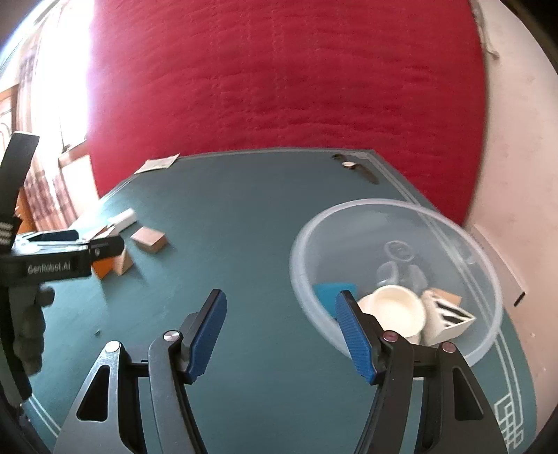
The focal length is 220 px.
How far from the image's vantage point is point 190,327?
0.259 ft

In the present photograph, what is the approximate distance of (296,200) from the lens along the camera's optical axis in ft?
1.108

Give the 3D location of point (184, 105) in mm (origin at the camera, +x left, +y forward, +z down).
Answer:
(313, 561, -432)

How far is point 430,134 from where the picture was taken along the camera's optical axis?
0.519 m

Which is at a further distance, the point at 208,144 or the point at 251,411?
the point at 208,144

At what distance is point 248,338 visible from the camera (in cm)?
15.7

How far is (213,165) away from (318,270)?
43.6cm

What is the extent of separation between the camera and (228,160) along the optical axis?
1.781ft

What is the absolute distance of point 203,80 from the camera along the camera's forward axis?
51.3 cm

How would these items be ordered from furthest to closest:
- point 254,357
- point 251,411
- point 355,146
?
point 355,146 → point 254,357 → point 251,411

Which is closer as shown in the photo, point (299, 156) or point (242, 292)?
point (242, 292)

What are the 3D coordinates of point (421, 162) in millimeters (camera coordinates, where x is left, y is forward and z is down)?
(-475, 578, -252)

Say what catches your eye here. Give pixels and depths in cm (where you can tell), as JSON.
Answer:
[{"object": "clear bowl", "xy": [488, 279]}, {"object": "striped wedge", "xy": [449, 317], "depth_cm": 11.9}, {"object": "cup", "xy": [393, 310], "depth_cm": 14.5}]

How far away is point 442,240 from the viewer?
0.718 feet

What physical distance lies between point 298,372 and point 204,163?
55.1 centimetres

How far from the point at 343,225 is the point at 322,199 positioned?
0.335 feet

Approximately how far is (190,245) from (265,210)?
0.121m

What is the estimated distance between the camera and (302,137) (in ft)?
1.969
